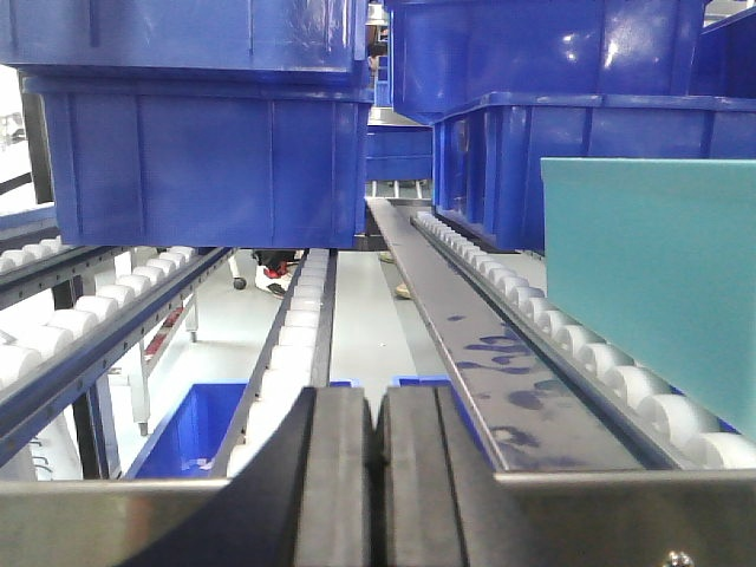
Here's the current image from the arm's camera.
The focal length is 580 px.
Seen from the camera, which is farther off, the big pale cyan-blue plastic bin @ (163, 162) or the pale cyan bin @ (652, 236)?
the big pale cyan-blue plastic bin
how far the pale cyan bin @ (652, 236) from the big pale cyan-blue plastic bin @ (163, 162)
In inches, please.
19.0 inches
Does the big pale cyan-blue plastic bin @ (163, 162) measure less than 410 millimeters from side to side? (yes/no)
yes
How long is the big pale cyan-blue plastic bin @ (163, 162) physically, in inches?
12.7 inches
